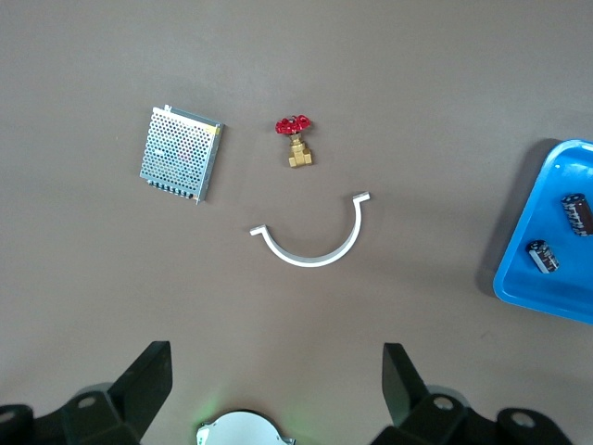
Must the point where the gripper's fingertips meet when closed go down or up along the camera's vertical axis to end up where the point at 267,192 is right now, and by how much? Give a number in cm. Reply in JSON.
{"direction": "up", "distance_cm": 11.8}

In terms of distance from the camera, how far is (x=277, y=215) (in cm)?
59.6

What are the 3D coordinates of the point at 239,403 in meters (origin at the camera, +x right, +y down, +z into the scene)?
(-0.117, 0.344, 0.694)

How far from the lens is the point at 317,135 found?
559 mm

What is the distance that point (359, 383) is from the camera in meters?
0.66

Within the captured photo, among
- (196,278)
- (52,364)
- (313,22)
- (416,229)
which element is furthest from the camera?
(52,364)

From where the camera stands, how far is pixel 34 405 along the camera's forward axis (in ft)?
2.39

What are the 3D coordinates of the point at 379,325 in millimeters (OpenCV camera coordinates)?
(141, 175, 632)

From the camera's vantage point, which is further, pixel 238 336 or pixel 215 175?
pixel 238 336

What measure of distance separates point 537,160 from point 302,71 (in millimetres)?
384

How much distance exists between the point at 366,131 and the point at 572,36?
0.31 m

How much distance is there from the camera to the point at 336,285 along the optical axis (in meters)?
0.62

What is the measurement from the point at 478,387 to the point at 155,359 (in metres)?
0.69

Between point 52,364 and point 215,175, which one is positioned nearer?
point 215,175

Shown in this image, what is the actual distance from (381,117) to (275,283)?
0.32m

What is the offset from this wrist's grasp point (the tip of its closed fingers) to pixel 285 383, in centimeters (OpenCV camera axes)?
(-1.5, 23.4, 51.1)

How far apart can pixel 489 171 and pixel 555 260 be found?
17.4 centimetres

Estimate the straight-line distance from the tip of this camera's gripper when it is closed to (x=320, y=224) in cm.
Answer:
43.7

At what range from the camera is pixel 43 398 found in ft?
2.37

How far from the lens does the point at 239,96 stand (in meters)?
0.55

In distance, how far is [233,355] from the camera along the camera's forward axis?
668 millimetres

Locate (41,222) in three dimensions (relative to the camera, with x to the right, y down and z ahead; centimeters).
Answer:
(-45.6, -0.6, 62.8)

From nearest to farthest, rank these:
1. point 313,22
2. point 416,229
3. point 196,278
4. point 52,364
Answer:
point 313,22 < point 416,229 < point 196,278 < point 52,364

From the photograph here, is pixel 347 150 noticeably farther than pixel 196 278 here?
No

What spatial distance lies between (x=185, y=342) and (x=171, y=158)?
1.125ft

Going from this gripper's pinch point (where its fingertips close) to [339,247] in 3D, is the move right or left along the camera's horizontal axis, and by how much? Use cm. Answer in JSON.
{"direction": "right", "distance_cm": 7.7}

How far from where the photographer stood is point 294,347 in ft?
2.15
